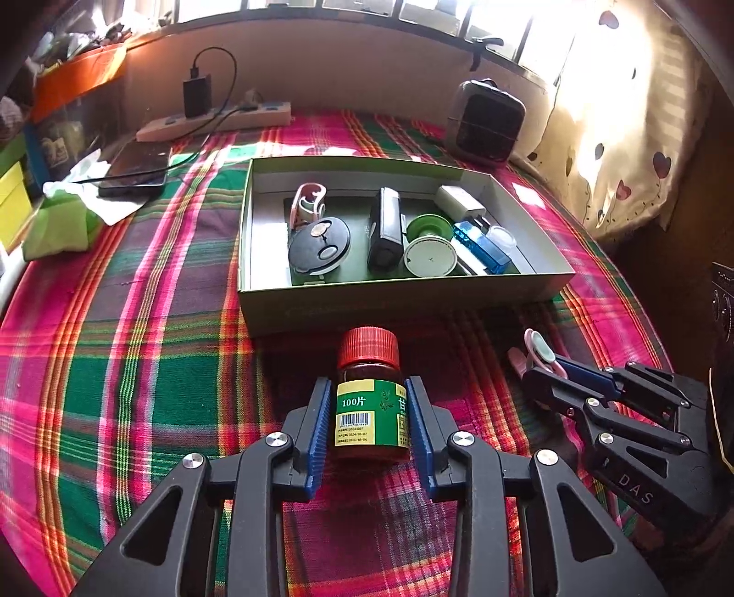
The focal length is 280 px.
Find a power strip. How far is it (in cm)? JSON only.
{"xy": [271, 113], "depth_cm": 32.4}
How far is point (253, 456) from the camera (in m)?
0.069
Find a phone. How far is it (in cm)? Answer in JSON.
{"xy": [154, 152], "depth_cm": 23.2}
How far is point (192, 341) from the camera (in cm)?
13.2
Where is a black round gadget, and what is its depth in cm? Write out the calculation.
Pixel: (319, 247)
Edge pixels: (289, 262), (349, 232)
Apparent span = sqrt((349 - 289)^2 + (262 - 232)^2) = 67 px
True span ≈ 4.0 cm
Distance from the camera = focal length * true span / apparent span = 280 * 4.0 / 67 = 16.7 cm
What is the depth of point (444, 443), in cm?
7.7
